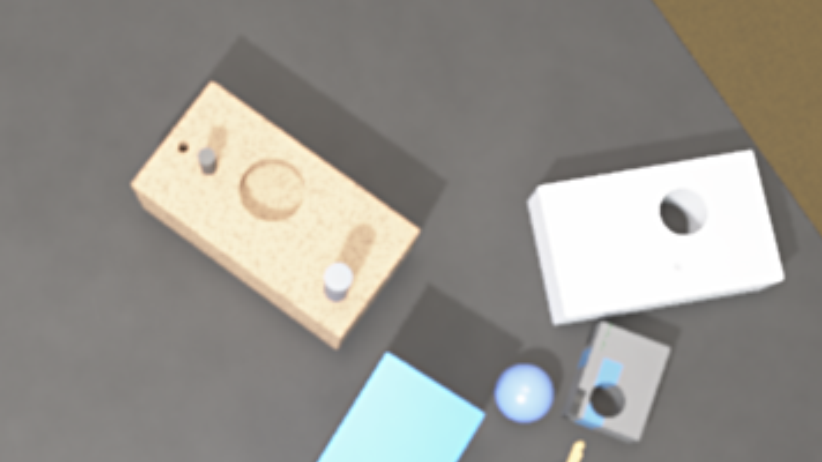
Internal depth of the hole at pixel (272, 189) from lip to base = 2 centimetres
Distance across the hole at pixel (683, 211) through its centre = 4 centimetres
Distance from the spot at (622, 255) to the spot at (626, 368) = 8 centimetres
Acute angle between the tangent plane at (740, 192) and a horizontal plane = 0 degrees
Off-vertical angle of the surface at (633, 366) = 90 degrees
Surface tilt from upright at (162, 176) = 90 degrees
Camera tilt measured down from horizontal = 77 degrees
